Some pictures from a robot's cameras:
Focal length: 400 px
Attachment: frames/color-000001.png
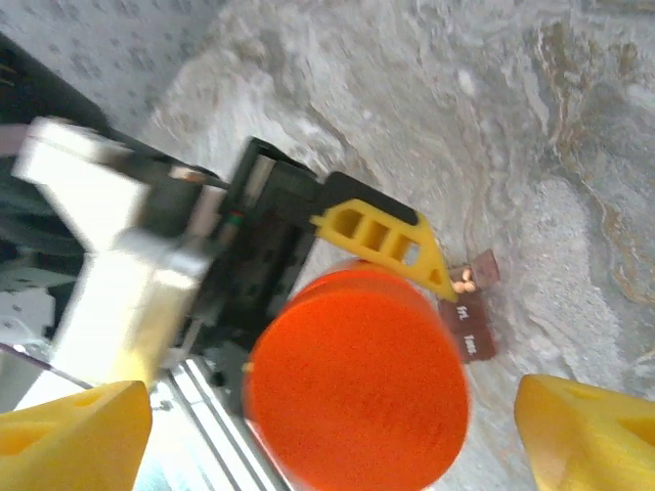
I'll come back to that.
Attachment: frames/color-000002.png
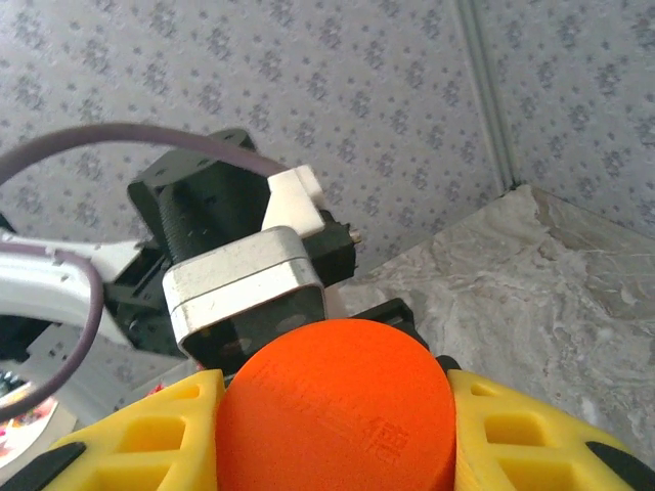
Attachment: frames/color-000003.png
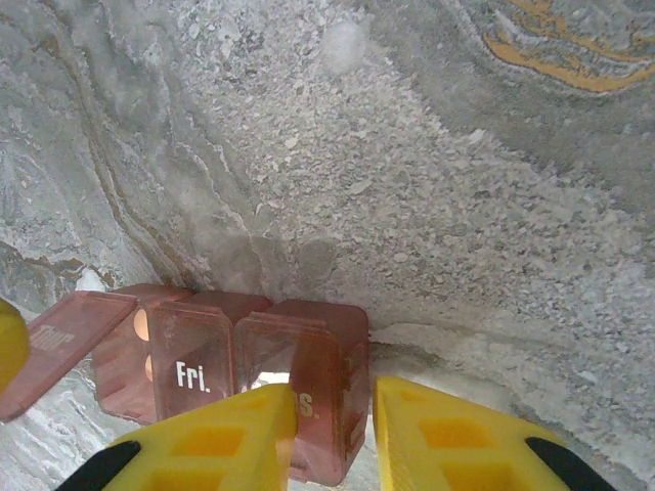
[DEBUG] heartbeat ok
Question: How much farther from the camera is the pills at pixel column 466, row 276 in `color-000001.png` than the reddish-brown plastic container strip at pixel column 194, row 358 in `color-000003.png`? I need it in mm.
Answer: 268 millimetres.

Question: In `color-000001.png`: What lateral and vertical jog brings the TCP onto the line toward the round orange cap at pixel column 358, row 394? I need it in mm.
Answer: Right by 6 millimetres and up by 5 millimetres.

